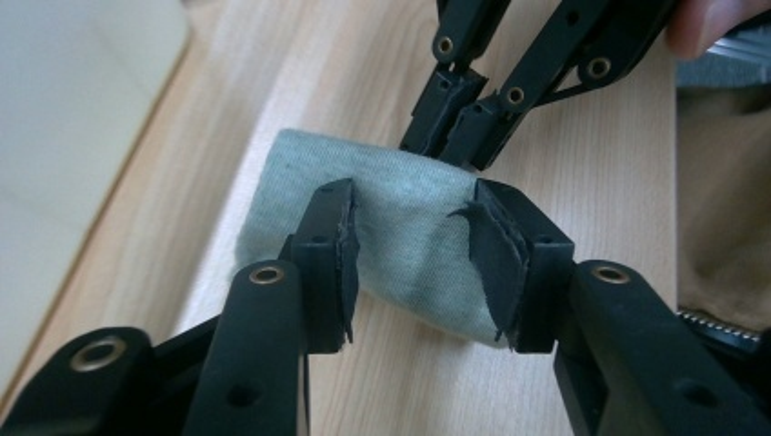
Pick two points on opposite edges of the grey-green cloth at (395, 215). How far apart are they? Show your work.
Actual size ≈ 4.0 cm
Edges: (371, 292), (414, 157)
Apparent size = √((414 − 371)² + (292 − 157)²) = 142 px
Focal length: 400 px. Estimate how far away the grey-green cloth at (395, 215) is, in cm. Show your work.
Distance from the camera = focal length × actual size / apparent size = 400 × 4.0 / 142 = 11.3 cm
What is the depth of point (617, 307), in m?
0.06
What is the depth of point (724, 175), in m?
0.19
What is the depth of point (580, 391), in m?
0.07
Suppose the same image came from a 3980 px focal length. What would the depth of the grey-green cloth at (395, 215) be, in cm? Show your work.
Distance from the camera = focal length × actual size / apparent size = 3980 × 4.0 / 142 = 112.1 cm
